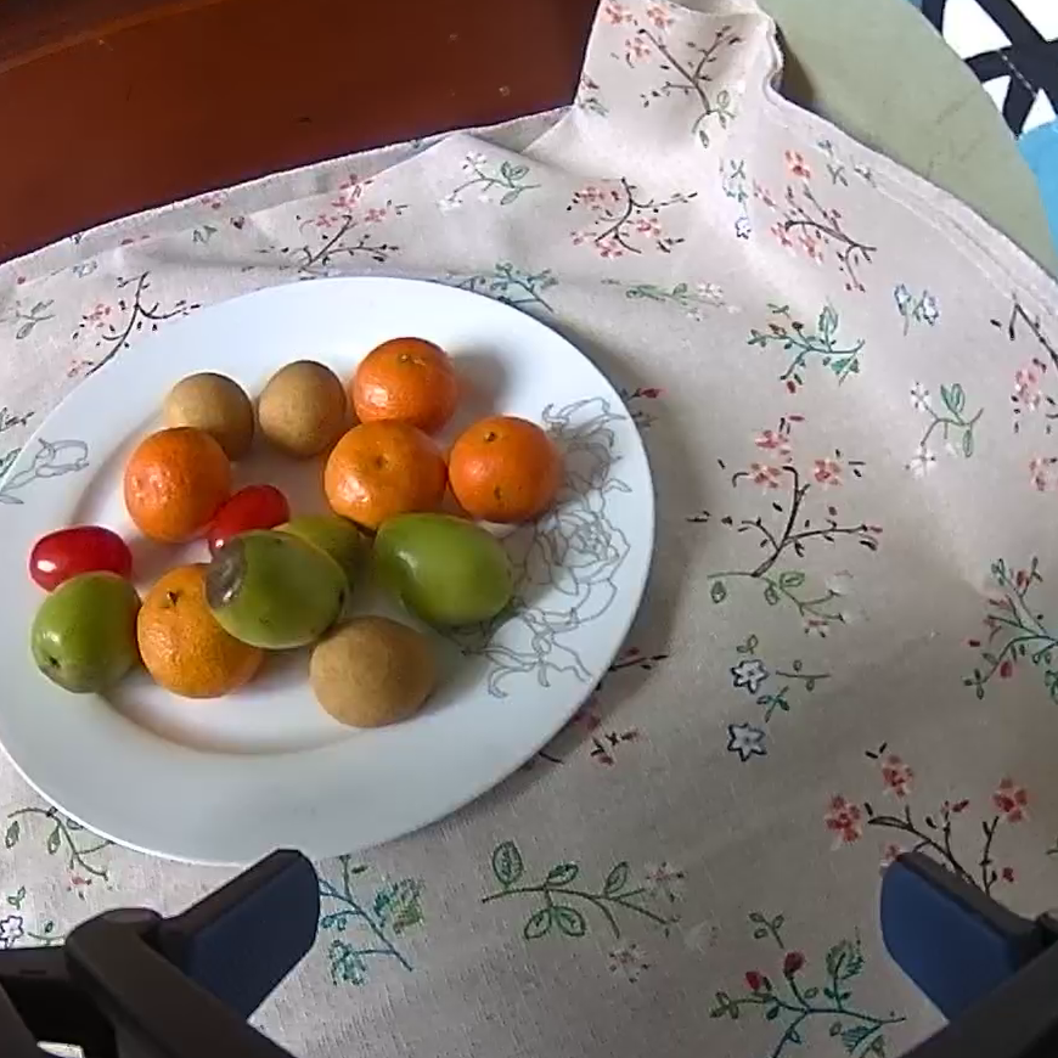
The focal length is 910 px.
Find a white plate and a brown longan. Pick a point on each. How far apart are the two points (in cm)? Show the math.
White plate: at (246, 792), depth ≈ 19.9 cm
Brown longan: at (373, 669), depth ≈ 20.4 cm
Offset across the image ≈ 4.2 cm
Depth offset = 20.4 - 19.9 = 0.5 cm
Straight-line distance = sqrt(offset across the image^2 + depth offset^2) = sqrt(4.2^2 + 0.5^2) = 4.2 cm
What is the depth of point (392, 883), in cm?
20.0
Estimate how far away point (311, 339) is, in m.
0.28
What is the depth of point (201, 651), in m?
0.20
